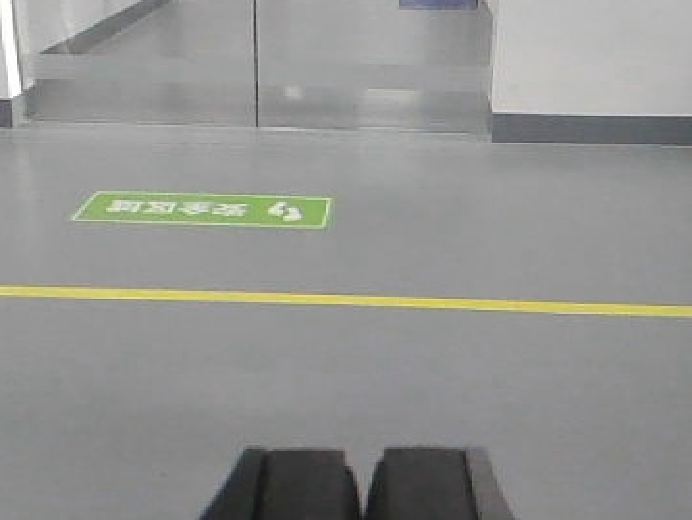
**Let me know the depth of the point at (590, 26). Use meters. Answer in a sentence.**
By my estimate, the point at (590, 26) is 3.42 metres from the camera.

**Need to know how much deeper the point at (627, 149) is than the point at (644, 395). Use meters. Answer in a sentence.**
In this image, the point at (627, 149) is behind the point at (644, 395) by roughly 1.57 metres.

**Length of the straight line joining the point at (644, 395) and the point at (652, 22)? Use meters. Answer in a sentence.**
Measured point to point, the point at (644, 395) and the point at (652, 22) are 1.95 metres apart.

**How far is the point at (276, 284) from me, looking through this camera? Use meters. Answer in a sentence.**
The distance from the camera to the point at (276, 284) is 2.35 metres.

